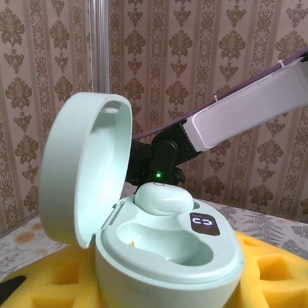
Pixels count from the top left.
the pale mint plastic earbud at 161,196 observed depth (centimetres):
8.3
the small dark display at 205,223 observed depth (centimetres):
7.6
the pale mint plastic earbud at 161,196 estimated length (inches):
0.8
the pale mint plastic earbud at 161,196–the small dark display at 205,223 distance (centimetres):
1.7
